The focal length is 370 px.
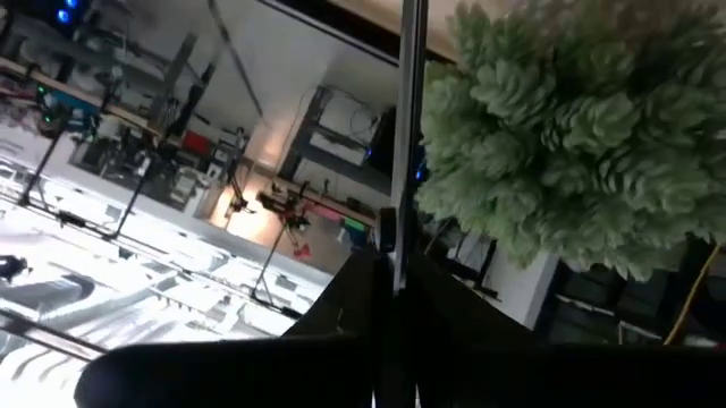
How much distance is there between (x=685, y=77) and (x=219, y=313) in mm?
4262

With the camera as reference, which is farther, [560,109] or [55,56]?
[55,56]

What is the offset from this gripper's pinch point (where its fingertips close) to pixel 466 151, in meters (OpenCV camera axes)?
(0.033, -0.043, 0.048)

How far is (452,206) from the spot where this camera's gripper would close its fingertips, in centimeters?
7.0

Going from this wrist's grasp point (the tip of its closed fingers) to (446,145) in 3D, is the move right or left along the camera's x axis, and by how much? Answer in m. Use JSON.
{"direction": "right", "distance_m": 0.026}

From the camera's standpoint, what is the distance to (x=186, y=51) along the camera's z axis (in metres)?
3.216

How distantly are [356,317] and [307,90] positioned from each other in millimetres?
3295

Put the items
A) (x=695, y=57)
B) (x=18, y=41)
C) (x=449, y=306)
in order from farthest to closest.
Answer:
(x=18, y=41)
(x=695, y=57)
(x=449, y=306)

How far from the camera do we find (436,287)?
3.14 inches

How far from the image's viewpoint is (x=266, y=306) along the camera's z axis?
389.3 centimetres

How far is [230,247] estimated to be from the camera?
150.34 inches

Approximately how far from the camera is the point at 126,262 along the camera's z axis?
12.522 ft

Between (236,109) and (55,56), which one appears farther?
(236,109)

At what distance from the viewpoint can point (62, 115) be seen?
3.110 meters

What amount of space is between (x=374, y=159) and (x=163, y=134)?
6.336 feet

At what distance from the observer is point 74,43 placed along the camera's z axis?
285.2 centimetres

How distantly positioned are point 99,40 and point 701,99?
4.091 metres

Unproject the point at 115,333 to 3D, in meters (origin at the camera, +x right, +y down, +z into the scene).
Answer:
(-2.247, 1.139, 3.265)

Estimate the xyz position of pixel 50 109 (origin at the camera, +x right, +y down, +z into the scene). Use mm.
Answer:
(-2653, -825, 3061)

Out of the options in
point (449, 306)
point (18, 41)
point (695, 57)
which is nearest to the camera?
point (449, 306)

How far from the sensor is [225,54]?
3.121 meters

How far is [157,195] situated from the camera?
3.673m

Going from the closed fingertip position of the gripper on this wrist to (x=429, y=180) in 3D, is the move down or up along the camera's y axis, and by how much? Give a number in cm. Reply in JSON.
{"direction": "up", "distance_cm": 3.2}

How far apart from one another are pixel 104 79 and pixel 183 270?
1936 millimetres

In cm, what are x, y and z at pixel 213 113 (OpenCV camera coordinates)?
(-154.9, -95.5, 374.5)

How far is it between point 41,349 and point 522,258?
12.034ft

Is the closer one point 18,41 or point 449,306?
point 449,306
